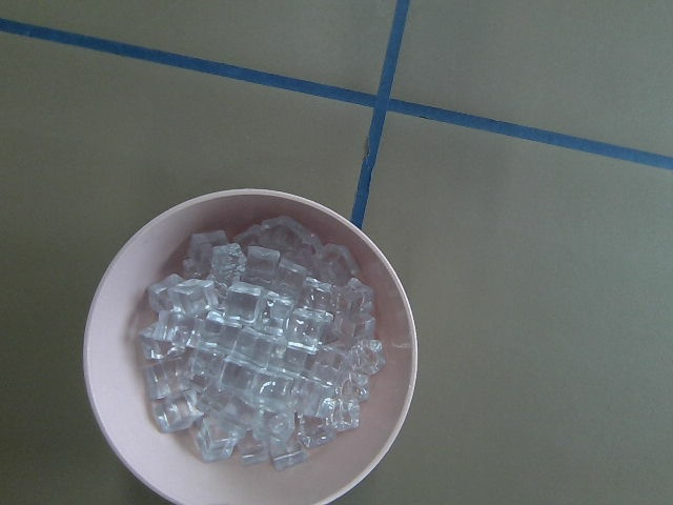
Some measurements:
Prompt: What's the depth of point (172, 49) in this frame?
(a) 32.8 inches
(b) 15.4 inches
Response: b

Prompt: Can you estimate how far point (207, 352) is from point (585, 154)?
(a) 22.5 inches
(b) 13.0 inches
(c) 7.5 inches
Response: b

Prompt: Can you tell how far point (239, 94) is from the camera?
(a) 15.4 inches
(b) 6.0 inches
(c) 9.6 inches
(d) 3.8 inches
Response: a

Prompt: Depth estimate for point (207, 352), please.
(a) 6.5 inches
(b) 1.6 inches
(c) 3.2 inches
(d) 13.2 inches
Response: d

Prompt: Give me the range from the camera to point (546, 224).
(a) 15.4 inches
(b) 7.2 inches
(c) 3.3 inches
Response: a

Prompt: Depth reading at point (650, 145)?
(a) 33.2 inches
(b) 15.5 inches
(c) 7.2 inches
(d) 3.3 inches
Response: b

